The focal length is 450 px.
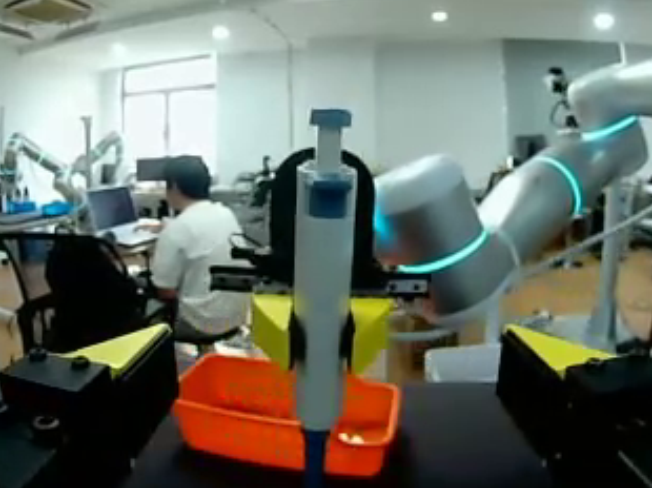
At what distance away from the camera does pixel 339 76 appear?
5023 mm

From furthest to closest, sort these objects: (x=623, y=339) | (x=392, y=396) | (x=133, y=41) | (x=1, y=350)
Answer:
(x=133, y=41) → (x=1, y=350) → (x=623, y=339) → (x=392, y=396)

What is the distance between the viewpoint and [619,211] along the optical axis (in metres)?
2.019

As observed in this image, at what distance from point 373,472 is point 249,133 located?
5.125 metres

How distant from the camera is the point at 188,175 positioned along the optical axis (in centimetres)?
198.4

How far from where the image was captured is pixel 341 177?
17.0cm

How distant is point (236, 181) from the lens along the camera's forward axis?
4761mm

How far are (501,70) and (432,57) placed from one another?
2.887 ft

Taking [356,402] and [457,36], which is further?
[457,36]

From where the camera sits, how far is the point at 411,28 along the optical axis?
4.451 metres

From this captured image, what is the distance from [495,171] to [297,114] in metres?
2.423

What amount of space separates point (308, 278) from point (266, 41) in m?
5.276

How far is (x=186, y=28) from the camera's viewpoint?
4.163 meters

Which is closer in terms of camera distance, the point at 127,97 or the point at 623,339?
the point at 623,339

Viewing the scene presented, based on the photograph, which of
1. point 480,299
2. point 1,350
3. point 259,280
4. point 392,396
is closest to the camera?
point 259,280

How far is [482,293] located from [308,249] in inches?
13.39

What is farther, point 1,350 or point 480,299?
point 1,350

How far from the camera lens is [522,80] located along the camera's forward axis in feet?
15.717

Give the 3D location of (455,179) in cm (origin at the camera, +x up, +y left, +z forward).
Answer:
(6.2, -13.0, 43.4)

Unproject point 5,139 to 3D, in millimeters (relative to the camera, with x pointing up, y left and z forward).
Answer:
(1033, 3746, 4117)

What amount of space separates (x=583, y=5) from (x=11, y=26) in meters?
5.742

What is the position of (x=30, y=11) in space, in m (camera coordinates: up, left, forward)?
(2.033, 2.822, 3.087)

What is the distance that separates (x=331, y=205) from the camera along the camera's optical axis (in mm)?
171
